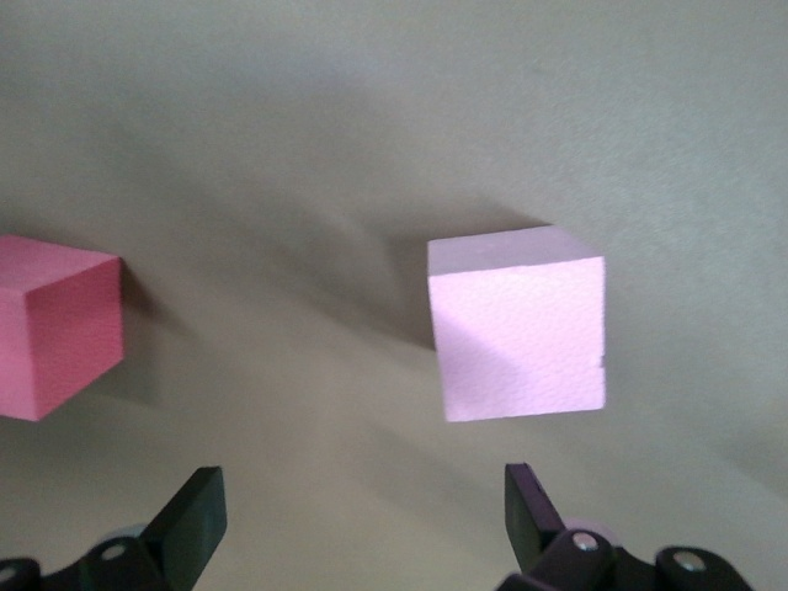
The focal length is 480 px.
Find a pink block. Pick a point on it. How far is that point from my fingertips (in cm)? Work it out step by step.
Where the fingertips would meet: pixel (365, 470), depth: about 16.4 cm
Pink block: pixel (515, 296), depth: about 16.4 cm
Ahead = object depth - fingertip depth = 16.4 - 16.4 = 0.0 cm
Right of the fingertips: about 5.1 cm
Down from the fingertips: about -6.0 cm
Total distance = sqrt(ahead^2 + right^2 + down^2) = sqrt(0.0^2 + 5.1^2 + (-6.0)^2) = 7.9 cm
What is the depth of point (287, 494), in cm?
27.7
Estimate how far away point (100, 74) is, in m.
0.21
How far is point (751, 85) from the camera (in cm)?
19.1
